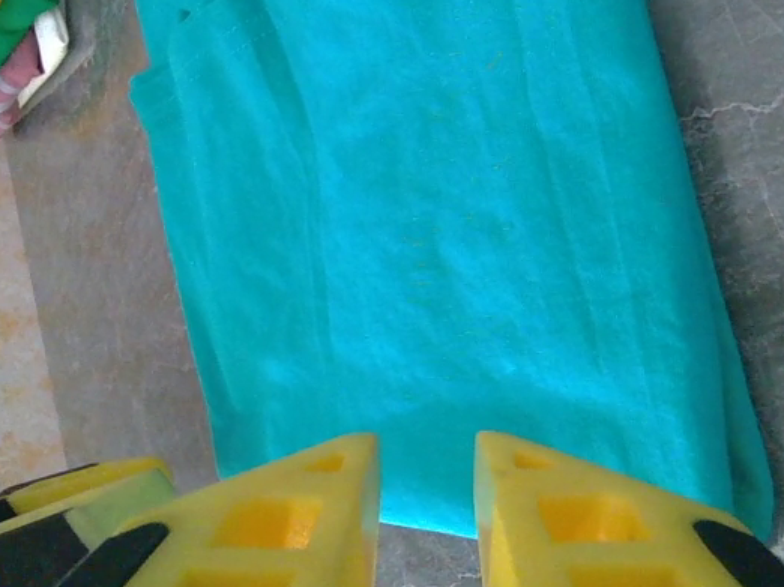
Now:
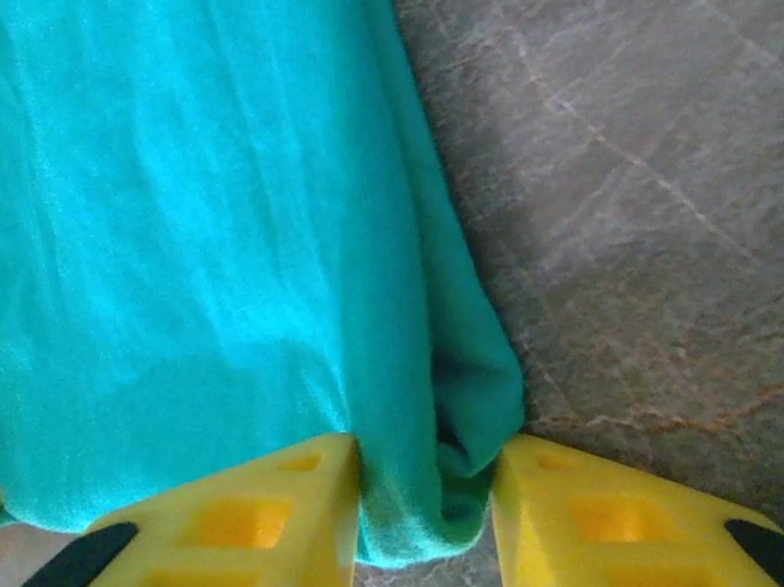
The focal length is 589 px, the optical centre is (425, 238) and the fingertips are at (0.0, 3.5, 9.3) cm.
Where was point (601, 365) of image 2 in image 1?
out of view
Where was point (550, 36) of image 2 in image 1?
out of view
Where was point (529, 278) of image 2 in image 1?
[748, 347]
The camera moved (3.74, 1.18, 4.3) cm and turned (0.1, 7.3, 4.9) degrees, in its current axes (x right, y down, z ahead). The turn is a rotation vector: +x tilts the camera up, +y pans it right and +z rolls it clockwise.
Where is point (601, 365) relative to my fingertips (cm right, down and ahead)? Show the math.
In image 1: out of view, so can't triangulate
Depth by eye: about 8.0 cm
Right of the camera = (x - centre x) * depth / focal length = (601 - 425) * 8.0 / 589 = 2.4 cm
Down from the camera = (y - centre y) * depth / focal length = (365 - 238) * 8.0 / 589 = 1.7 cm
From the fingertips = (right, down, depth) - fingertips = (2.4, 1.7, 8.0) - (0.0, 3.5, 9.3) = (2.4, -1.8, -1.3) cm
Between the fingers? no
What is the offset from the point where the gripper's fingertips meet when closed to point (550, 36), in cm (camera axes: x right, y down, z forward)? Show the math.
In image 1: out of view, so can't triangulate
Depth by eye: about 7.5 cm
Right of the camera = (x - centre x) * depth / focal length = (550 - 425) * 7.5 / 589 = 1.6 cm
Down from the camera = (y - centre y) * depth / focal length = (36 - 238) * 7.5 / 589 = -2.6 cm
From the fingertips = (right, down, depth) - fingertips = (1.6, -2.6, 7.5) - (0.0, 3.5, 9.3) = (1.6, -6.1, -1.8) cm
Between the fingers? no
